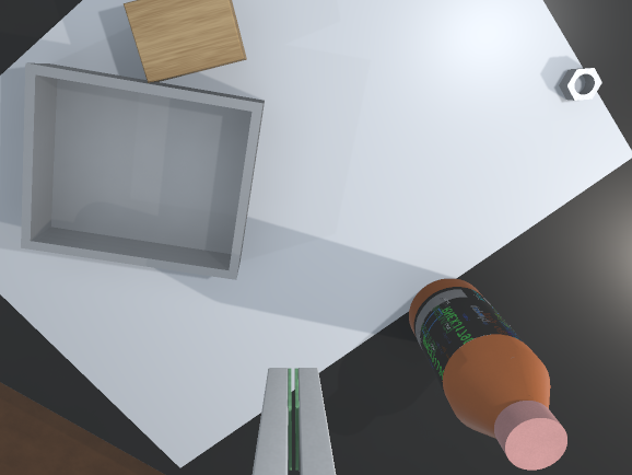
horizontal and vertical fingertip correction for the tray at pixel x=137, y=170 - left 4 inches; up 1 inch
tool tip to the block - 9 inches
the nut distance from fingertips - 12 inches
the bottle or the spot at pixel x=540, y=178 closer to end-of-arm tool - the bottle
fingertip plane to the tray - 9 inches
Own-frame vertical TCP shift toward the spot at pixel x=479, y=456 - down
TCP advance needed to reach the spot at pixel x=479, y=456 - 9 inches
